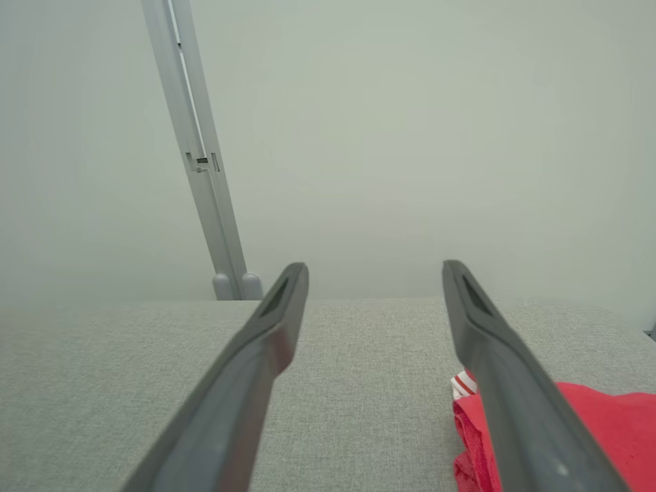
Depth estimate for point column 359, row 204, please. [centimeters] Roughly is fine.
roughly 66 centimeters
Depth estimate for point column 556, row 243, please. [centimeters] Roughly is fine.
roughly 64 centimeters
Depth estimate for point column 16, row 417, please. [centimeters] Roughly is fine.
roughly 31 centimeters
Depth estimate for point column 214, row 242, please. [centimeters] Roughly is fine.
roughly 75 centimeters
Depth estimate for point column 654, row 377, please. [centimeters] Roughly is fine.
roughly 29 centimeters
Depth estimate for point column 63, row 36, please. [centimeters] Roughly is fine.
roughly 60 centimeters
